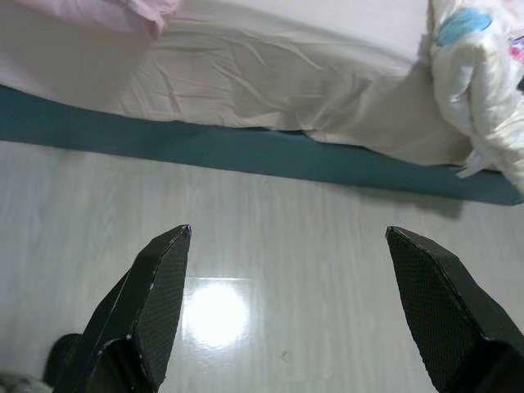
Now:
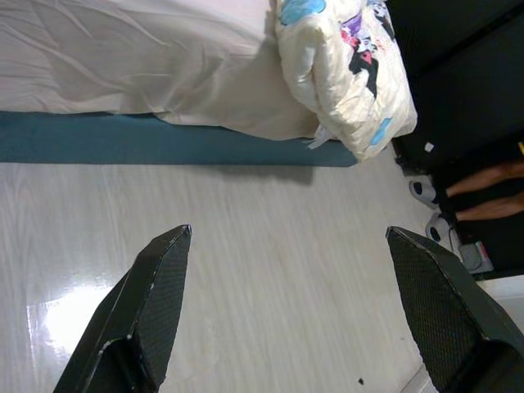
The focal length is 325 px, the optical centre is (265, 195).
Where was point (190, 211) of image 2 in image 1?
[323, 226]
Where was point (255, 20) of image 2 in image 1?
[409, 44]
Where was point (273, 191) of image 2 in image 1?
[411, 219]
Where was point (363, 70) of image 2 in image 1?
out of view
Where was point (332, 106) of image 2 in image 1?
[491, 129]
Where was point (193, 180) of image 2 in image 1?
[329, 197]
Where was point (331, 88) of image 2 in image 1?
[490, 109]
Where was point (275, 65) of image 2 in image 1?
[426, 87]
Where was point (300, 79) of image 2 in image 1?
[452, 99]
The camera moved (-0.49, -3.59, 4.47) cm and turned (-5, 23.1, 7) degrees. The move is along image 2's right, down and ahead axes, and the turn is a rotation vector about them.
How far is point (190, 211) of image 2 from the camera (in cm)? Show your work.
Match in image 1: (323, 226)
Lens distortion: small
With the camera's turn undone = (323, 226) rotated by (5, -23.1, -7) degrees = (192, 198)
Shift in y = 198 − 211 = -13 px
Pixels from centre = 198 − 195 = 3 px
Depth = (focal length × move down − pixels from centre × move ahead) / shift = (325 × (-3.59) − 3 × 4.47) / (-13) = (-1166.75 − 13.41) / (-13) = -1180.16 / (-13) = 90.8 cm
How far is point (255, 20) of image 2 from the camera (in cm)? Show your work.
Match in image 1: (409, 44)
Lens distortion: small
With the camera's turn undone = (409, 44) rotated by (5, -23.1, -7) degrees = (253, 13)
Shift in y = 13 − 20 = -7 px, too small to triangulate
Depth ≈ 54.8 cm
